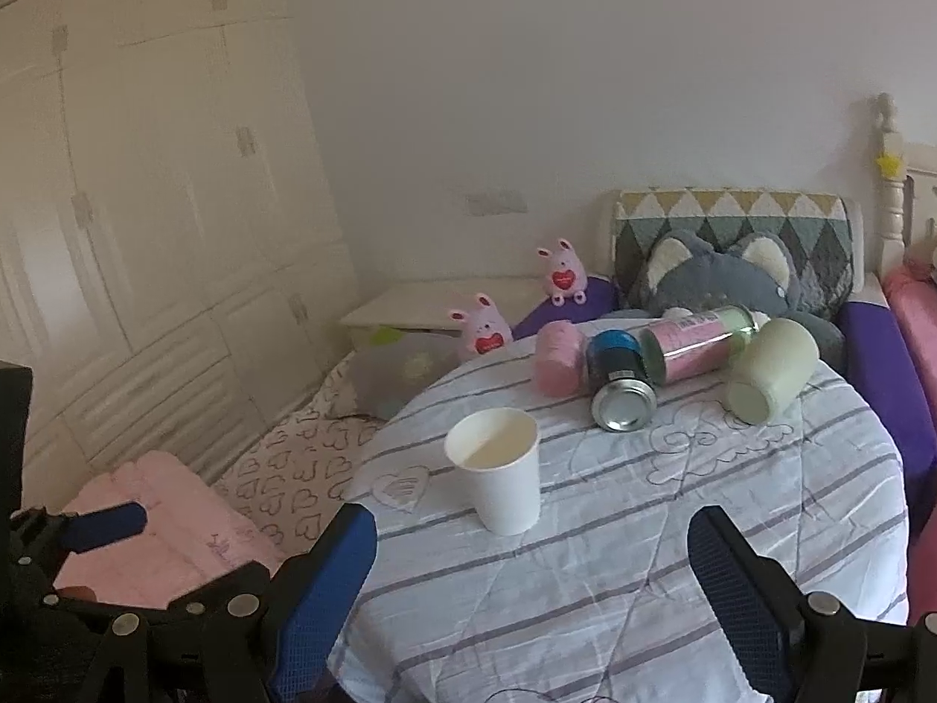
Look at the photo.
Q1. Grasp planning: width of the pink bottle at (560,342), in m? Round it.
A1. 0.05 metres

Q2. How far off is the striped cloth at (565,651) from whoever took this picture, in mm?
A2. 267 millimetres

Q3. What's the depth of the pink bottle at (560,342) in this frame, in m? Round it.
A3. 0.52 metres

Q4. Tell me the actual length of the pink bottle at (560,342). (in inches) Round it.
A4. 4 inches

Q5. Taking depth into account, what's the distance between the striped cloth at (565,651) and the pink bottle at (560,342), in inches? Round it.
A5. 13 inches

